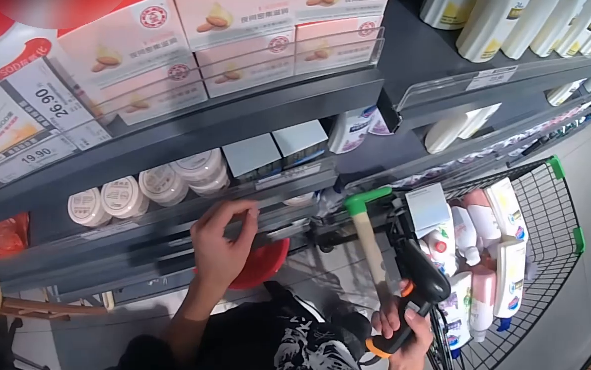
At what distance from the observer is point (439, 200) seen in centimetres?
49.9

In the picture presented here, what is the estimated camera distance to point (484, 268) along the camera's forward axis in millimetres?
702

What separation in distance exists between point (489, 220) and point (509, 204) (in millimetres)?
81

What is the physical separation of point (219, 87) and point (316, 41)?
0.258 feet

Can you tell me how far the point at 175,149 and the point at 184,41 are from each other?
0.301 feet

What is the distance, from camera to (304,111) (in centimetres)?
23.9

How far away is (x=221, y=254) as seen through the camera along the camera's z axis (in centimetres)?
34.5

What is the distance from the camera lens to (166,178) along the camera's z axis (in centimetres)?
40.8

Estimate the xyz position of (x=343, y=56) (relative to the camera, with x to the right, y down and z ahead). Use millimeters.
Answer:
(40, -101, 225)

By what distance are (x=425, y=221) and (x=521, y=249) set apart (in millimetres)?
394

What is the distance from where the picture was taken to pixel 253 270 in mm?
1159

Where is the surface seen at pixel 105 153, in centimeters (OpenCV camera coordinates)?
(-15.0, -2.5, 20.7)

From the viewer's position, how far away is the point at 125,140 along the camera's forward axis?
212 mm

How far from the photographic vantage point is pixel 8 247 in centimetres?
34.9

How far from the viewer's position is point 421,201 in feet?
1.641

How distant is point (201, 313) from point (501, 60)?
59.5 cm

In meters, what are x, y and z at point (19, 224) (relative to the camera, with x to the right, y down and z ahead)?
(-0.499, 0.081, 0.382)

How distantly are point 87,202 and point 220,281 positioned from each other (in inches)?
9.61
